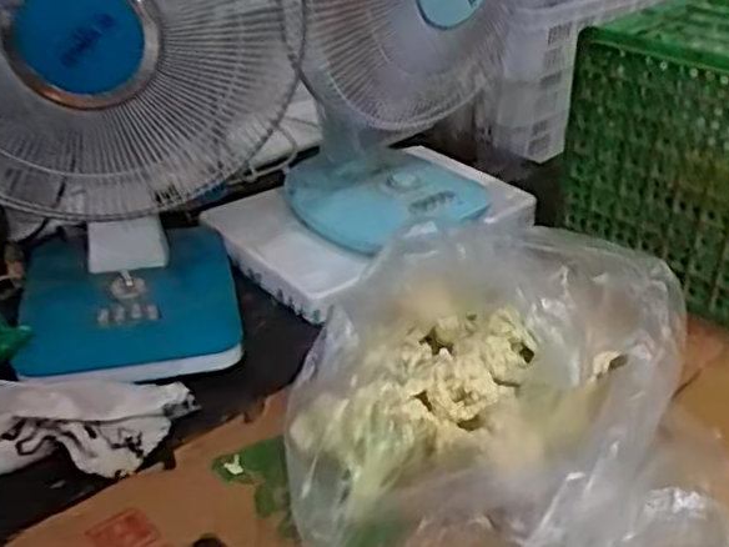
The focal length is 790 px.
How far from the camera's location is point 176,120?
2.883 ft

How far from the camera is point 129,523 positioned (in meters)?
0.756

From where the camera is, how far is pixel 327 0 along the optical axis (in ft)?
3.059

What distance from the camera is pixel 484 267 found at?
0.797m

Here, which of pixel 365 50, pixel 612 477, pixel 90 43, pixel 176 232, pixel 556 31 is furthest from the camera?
pixel 556 31

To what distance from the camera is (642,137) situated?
101.9 centimetres

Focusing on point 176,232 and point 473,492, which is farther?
point 176,232

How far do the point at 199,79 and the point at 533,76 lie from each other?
34.53 inches

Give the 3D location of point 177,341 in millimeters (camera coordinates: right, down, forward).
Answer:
(-218, 80, 944)

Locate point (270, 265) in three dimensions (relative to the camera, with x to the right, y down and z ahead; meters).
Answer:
(-0.134, -0.012, 1.145)

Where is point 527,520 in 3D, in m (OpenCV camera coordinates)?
(0.142, 0.214, 0.682)

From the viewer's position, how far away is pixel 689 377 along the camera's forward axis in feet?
3.122

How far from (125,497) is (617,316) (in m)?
0.511

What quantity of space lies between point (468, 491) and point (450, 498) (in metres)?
0.017

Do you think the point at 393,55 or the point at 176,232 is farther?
the point at 176,232

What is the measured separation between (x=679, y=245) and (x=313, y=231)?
51.6cm

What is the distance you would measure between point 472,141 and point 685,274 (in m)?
0.602

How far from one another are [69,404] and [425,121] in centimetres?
59.4

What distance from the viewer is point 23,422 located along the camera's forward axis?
81.3 cm

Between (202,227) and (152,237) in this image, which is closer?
(152,237)

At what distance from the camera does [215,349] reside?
3.099 ft

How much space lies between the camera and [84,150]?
3.464ft

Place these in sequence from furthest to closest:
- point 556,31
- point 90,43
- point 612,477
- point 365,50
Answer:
1. point 556,31
2. point 365,50
3. point 90,43
4. point 612,477
